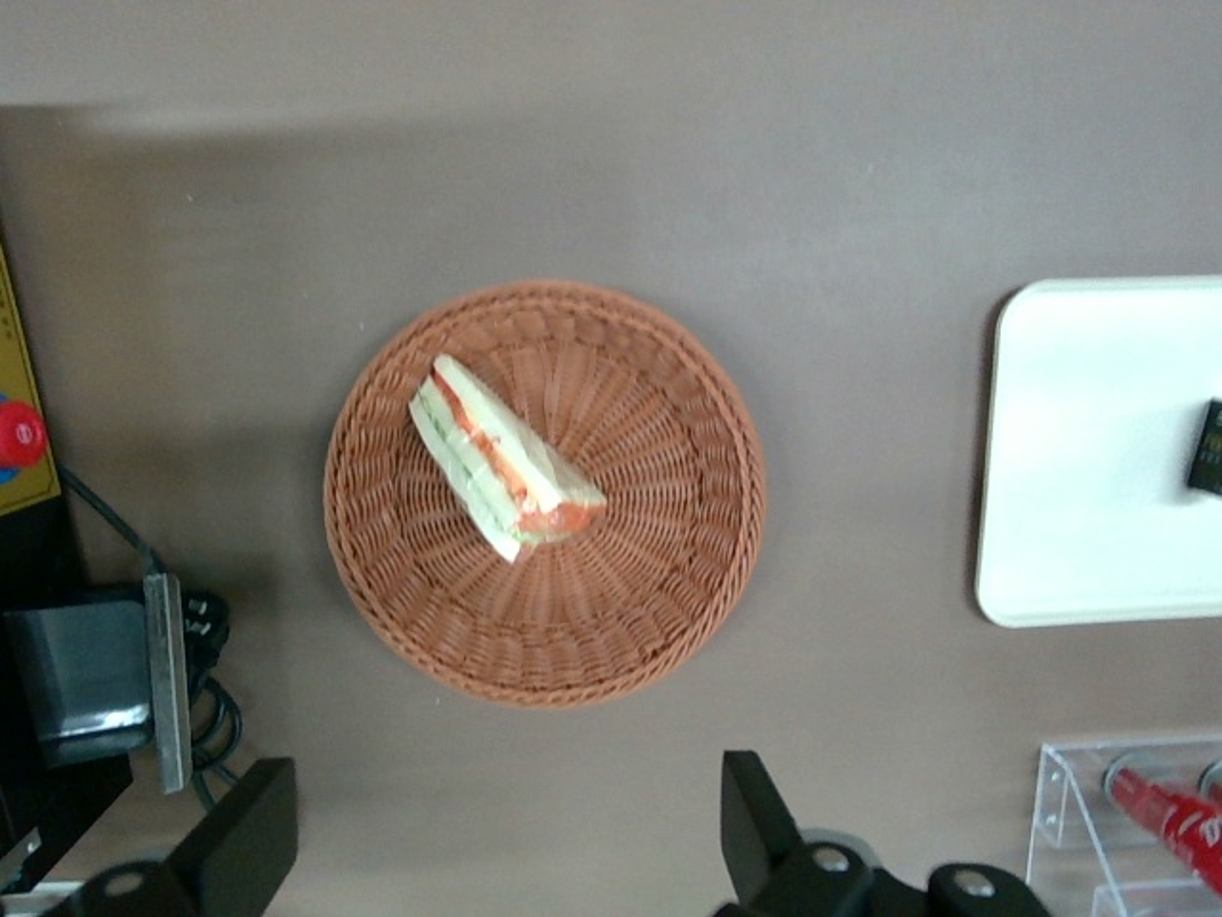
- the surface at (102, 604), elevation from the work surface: 4in.
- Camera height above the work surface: 21in.
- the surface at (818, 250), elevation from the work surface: 0in.
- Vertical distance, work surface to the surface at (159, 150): 0in.
